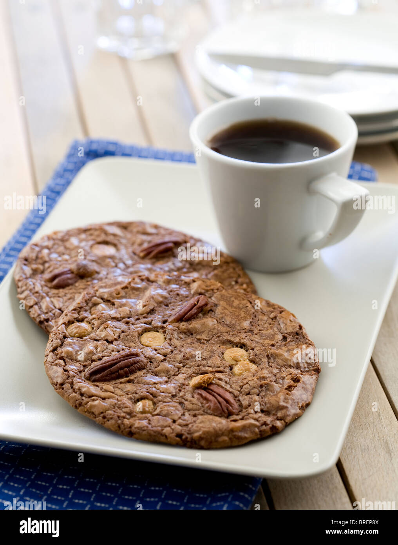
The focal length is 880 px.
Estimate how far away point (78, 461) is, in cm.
35.2
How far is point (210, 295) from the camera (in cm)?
38.8
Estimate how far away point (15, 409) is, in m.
0.357
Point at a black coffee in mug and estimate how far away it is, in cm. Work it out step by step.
Location: (273, 141)
Edge pixels: (209, 140), (339, 144)
Span in pixels = √((339 - 209)² + (144 - 140)²) = 130 px
Actual span ≈ 6.2 cm
Distance = focal length × actual span / span in pixels = 880 × 6.2 / 130 = 42.0 cm
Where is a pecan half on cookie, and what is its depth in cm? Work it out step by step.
Location: (116, 367)
Edge pixels: (85, 377), (144, 358)
Span in pixels = √((144 - 85)² + (377 - 358)²) = 62 px
Actual span ≈ 2.5 cm
Distance = focal length × actual span / span in pixels = 880 × 2.5 / 62 = 35.5 cm
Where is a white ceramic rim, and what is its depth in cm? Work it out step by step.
Location: (269, 165)
Edge pixels: (189, 132), (356, 132)
Span in pixels = 356 - 189 = 167 px
Actual span ≈ 7.6 cm
Distance = focal length × actual span / span in pixels = 880 × 7.6 / 167 = 40.0 cm
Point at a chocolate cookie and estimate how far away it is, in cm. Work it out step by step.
Location: (181, 362)
Edge pixels: (47, 347), (317, 377)
Span in pixels = √((317 - 47)² + (377 - 347)²) = 272 px
Actual span ≈ 11.0 cm
Distance = focal length × actual span / span in pixels = 880 × 11.0 / 272 = 35.6 cm
